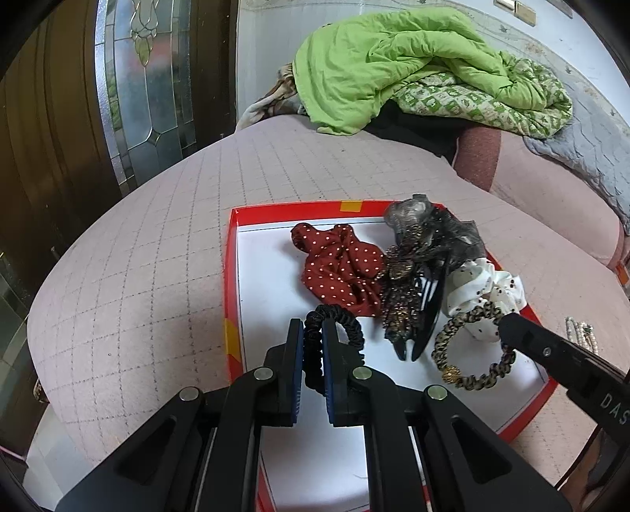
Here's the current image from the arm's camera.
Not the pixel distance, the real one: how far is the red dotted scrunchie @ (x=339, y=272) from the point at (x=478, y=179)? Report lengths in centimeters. roughly 55.6 cm
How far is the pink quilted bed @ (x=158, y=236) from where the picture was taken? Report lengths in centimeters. Close to 23.4 cm.
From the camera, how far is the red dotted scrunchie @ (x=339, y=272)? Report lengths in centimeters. About 18.6 cm.
